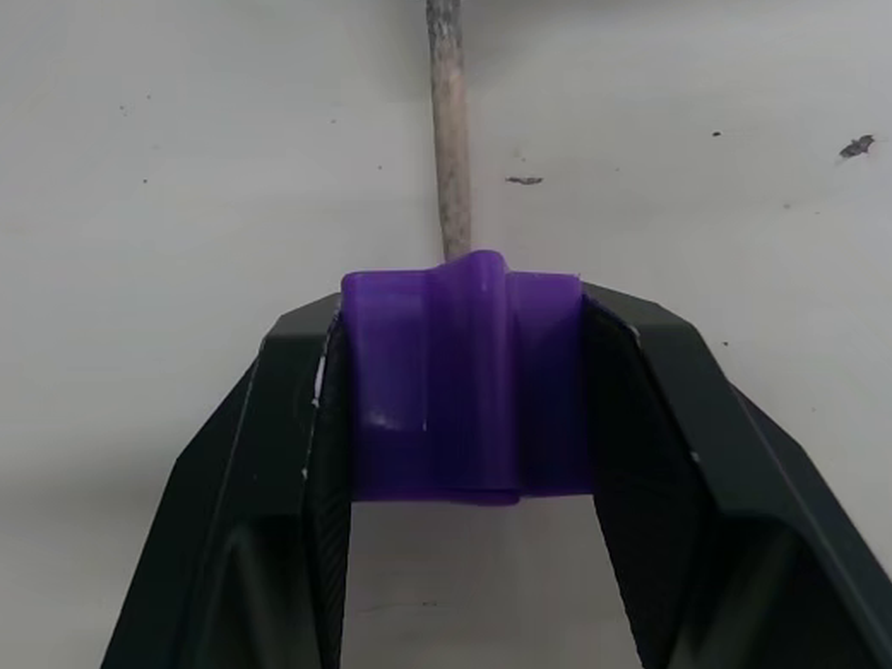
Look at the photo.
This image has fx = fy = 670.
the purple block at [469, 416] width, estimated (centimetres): 2.7
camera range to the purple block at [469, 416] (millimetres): 76
